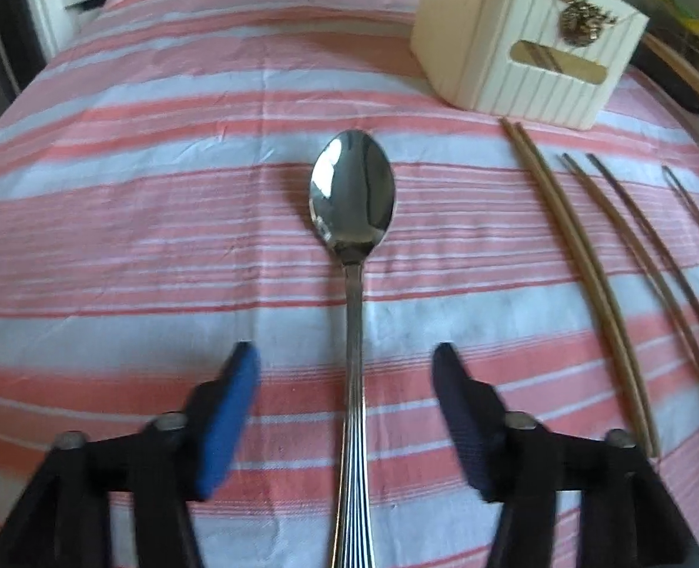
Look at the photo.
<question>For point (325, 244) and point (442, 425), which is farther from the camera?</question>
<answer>point (325, 244)</answer>
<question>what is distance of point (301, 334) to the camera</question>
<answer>13.9 cm</answer>
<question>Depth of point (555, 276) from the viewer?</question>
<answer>16.5 cm</answer>
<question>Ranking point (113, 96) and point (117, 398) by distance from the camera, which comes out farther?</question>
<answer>point (113, 96)</answer>
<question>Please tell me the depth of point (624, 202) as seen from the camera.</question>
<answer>20.4 cm</answer>
